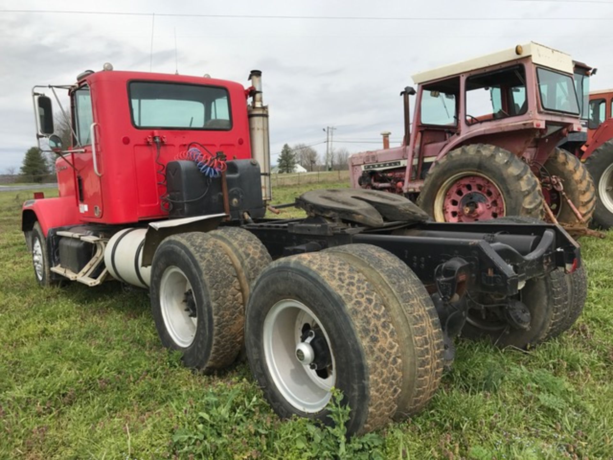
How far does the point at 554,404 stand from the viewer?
2.46m

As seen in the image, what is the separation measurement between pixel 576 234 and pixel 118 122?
5431mm

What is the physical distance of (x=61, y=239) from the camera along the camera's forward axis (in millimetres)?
5559

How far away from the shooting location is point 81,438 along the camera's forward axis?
97.0 inches

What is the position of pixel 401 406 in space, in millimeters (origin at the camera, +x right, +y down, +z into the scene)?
(435, 805, 2121)

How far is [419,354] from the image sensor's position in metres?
2.07

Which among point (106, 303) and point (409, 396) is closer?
point (409, 396)

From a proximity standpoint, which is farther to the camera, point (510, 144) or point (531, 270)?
point (510, 144)

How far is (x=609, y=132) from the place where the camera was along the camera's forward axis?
8.24 m

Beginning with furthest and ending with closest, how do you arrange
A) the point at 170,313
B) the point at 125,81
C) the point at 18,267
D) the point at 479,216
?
the point at 18,267
the point at 479,216
the point at 125,81
the point at 170,313

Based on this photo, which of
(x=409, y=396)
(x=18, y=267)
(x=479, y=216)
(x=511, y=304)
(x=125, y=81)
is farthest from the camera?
(x=18, y=267)

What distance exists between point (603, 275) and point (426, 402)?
3.75m

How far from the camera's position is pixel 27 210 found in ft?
21.1

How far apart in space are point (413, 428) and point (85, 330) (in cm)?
310

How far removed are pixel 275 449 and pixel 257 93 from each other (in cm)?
410

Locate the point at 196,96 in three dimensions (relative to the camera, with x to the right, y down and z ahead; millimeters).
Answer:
(-1182, -1433, 4996)

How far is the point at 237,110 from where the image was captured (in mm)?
5270

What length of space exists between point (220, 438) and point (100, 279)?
305 cm

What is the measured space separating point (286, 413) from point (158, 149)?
10.3 ft

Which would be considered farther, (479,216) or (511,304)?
(479,216)

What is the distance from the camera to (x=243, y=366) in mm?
3268

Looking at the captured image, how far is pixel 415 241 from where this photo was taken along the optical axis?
2.53m

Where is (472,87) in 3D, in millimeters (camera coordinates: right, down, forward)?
(2373, -2031, 6637)
